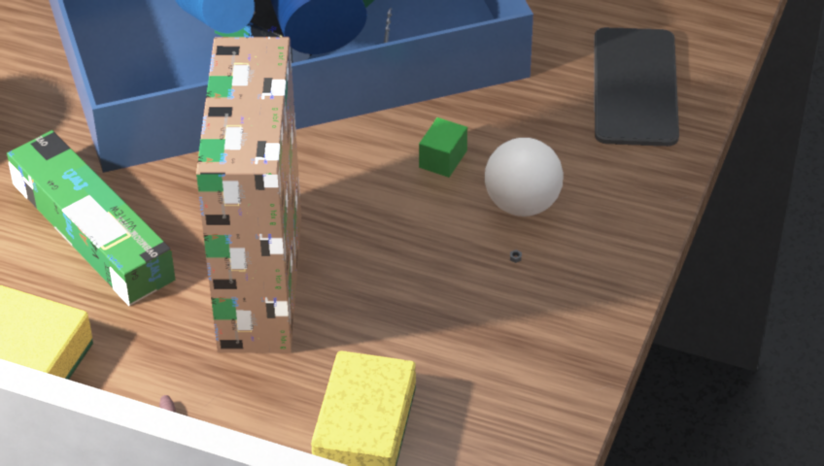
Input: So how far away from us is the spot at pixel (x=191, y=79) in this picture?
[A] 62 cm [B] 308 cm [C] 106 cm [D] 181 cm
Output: [D]
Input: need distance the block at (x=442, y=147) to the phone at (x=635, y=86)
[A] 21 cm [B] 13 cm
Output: [A]
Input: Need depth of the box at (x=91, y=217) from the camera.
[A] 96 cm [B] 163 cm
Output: [B]
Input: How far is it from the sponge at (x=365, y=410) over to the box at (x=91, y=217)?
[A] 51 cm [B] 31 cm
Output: [B]
